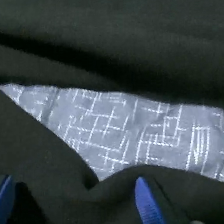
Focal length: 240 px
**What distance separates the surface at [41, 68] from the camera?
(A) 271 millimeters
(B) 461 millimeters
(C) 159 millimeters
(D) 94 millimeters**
C

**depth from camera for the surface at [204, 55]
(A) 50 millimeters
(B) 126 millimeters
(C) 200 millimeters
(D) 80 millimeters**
B

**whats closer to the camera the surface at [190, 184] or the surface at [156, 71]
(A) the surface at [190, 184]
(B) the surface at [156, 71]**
A

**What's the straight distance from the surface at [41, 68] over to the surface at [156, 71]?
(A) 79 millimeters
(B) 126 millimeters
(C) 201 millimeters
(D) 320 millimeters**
A

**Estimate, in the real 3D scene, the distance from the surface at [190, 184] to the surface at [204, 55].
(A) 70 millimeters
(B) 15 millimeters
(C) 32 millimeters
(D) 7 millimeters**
A

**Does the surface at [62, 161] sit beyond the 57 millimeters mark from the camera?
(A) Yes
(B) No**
A

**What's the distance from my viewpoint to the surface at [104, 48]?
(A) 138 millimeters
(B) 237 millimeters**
A

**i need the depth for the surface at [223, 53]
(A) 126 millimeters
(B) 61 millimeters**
A

